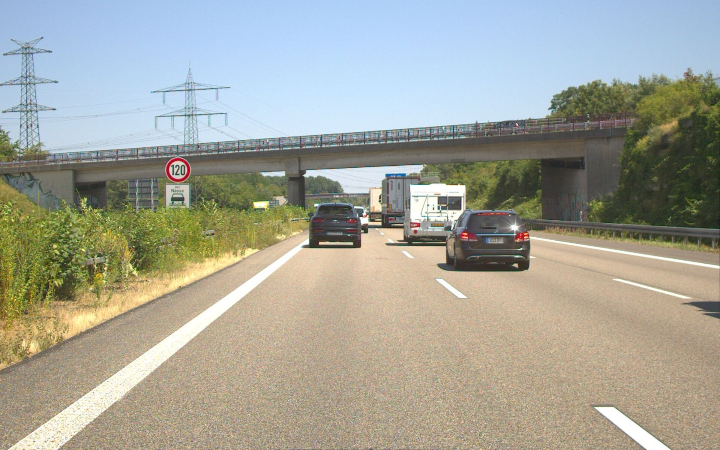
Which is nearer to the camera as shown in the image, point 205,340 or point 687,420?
point 687,420

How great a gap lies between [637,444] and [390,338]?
684 cm

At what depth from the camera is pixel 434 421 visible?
9.22 meters

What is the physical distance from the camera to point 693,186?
2420 inches

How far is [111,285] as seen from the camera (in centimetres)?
2376

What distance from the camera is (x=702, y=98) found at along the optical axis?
71.1 meters

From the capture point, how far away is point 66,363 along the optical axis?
12371 millimetres

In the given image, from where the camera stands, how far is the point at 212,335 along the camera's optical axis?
1510 centimetres

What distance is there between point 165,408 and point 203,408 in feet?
0.92

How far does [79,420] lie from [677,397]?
4725 millimetres

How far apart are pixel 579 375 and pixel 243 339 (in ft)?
14.6

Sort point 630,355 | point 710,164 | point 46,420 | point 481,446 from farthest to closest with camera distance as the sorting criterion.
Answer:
point 710,164
point 630,355
point 46,420
point 481,446

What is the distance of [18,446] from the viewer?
320 inches

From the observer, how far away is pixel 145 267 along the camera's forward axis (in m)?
25.9

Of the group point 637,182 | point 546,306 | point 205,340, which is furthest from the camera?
point 637,182

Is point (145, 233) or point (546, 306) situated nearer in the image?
point (546, 306)

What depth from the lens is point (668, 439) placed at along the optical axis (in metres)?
8.59

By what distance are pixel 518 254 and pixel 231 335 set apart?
1528 centimetres

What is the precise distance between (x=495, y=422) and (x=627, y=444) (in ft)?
3.62

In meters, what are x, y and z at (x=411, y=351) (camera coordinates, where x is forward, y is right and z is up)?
(13.61, 0.57, -1.38)

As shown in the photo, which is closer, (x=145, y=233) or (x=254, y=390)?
(x=254, y=390)

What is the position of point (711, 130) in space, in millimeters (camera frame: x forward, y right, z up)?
(60271, 16584, 4188)

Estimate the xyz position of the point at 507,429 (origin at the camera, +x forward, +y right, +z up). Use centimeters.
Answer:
(888, 104, -143)
